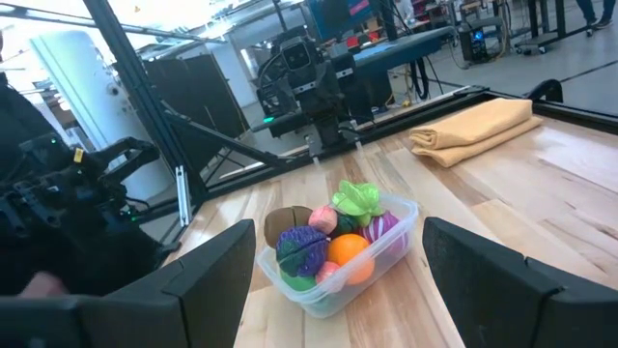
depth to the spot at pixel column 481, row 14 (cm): 455
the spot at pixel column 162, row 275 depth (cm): 7
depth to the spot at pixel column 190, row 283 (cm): 6
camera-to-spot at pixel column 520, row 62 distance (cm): 414
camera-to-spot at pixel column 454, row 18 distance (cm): 460
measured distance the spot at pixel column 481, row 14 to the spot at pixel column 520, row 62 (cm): 100
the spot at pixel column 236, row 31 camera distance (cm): 415
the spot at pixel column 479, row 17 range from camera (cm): 455
